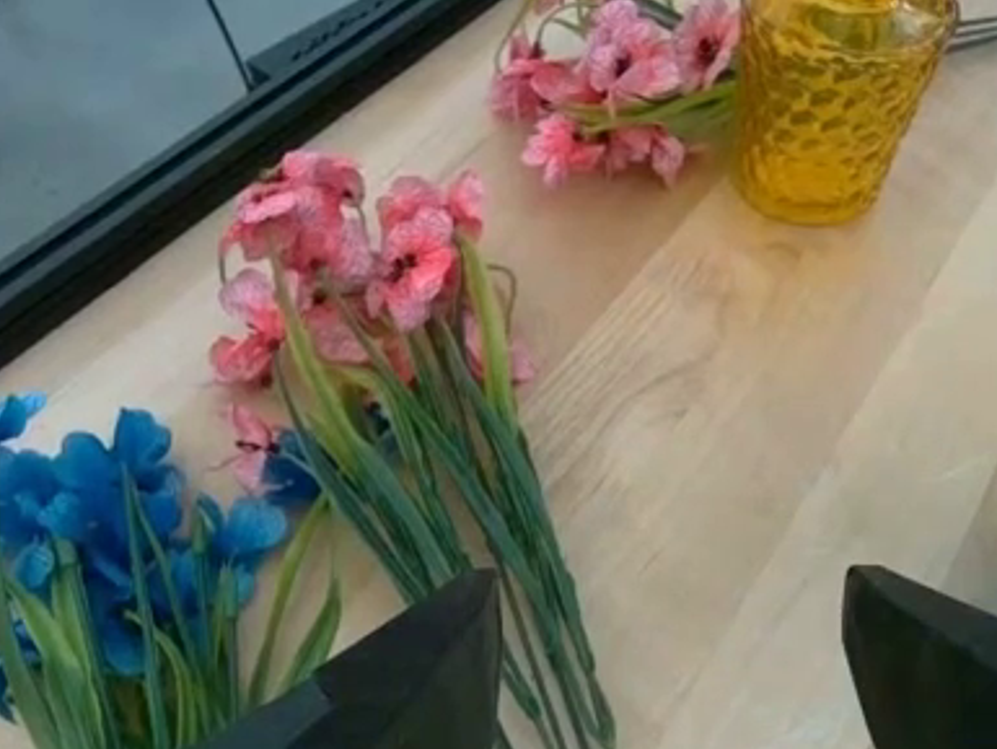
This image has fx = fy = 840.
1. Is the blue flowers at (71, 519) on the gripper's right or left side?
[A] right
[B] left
B
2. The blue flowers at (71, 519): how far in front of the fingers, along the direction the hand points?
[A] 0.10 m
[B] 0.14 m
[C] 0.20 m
A
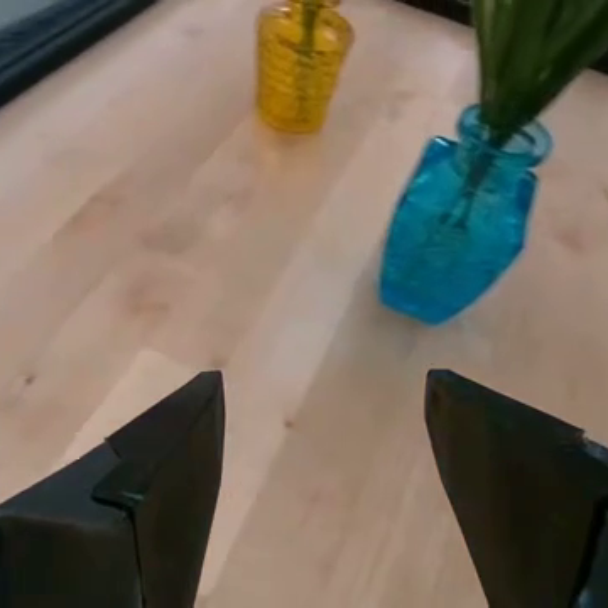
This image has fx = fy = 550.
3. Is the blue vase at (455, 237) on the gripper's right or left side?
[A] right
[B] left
A
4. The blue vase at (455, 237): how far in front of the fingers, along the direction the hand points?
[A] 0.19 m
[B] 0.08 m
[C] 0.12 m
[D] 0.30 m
A
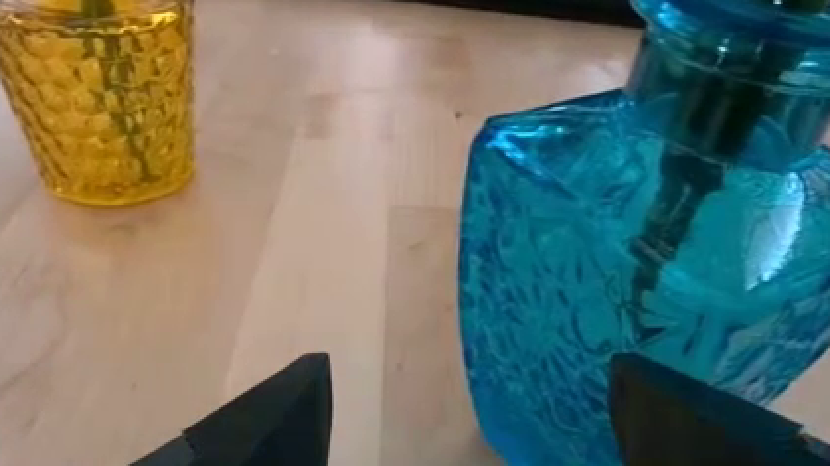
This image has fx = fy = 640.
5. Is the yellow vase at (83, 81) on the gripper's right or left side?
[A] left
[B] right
A
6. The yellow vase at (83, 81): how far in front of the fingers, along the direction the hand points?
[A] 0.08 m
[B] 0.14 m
B
